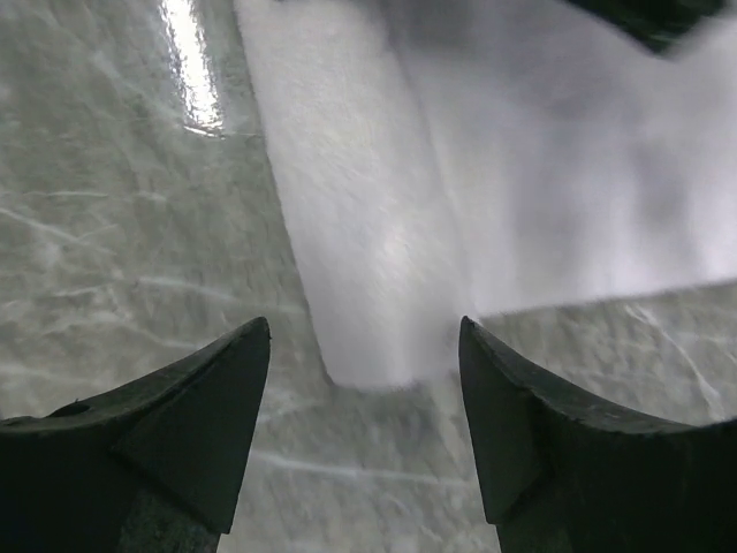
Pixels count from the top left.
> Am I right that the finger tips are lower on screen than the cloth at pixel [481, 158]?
yes
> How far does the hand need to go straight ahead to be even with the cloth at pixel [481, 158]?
roughly 8.1 cm
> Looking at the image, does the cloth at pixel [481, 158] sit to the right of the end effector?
yes
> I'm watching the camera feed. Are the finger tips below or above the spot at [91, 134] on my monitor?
below
